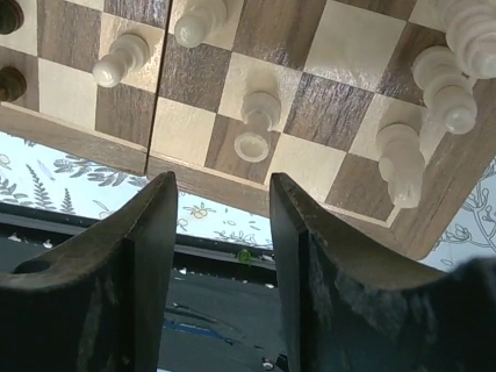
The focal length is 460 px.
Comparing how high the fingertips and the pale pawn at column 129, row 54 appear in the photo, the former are lower.
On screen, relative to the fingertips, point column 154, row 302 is lower.
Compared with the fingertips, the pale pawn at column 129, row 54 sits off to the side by 0.037 m to the left.
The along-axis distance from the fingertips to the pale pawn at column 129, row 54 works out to 0.060 m.
